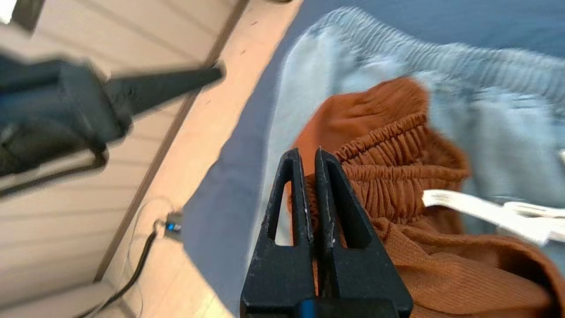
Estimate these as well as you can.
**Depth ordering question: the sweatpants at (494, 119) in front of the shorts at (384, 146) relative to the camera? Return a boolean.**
false

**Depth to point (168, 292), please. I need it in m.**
1.282 meters

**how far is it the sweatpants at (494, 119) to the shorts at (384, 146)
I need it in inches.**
4.5 inches

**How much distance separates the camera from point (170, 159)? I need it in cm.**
141.3 centimeters

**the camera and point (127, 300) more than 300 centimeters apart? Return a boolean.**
false

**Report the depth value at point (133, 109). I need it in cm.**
18.8 centimeters

